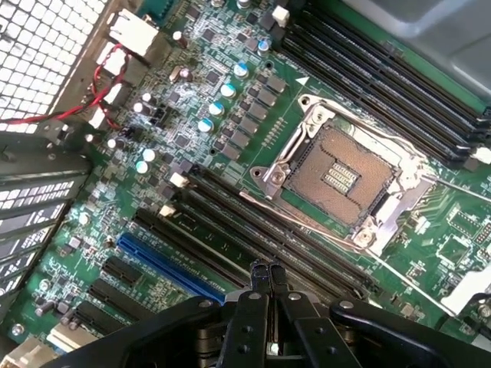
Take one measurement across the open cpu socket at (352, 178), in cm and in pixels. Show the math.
Physical size ≈ 8.6 cm
Endpoints: (287, 143), (408, 209)
Size in pixels = √((408 − 287)² + (209 − 143)²) = 138 px
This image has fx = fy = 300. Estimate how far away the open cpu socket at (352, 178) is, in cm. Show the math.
Distance = focal length × physical size / size in pixels = 300 × 8.6 / 138 = 18.7 cm
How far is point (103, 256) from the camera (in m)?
0.21
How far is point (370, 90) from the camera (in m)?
0.19
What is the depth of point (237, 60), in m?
0.19
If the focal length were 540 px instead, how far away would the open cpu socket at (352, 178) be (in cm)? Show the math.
Distance = focal length × physical size / size in pixels = 540 × 8.6 / 138 = 33.7 cm
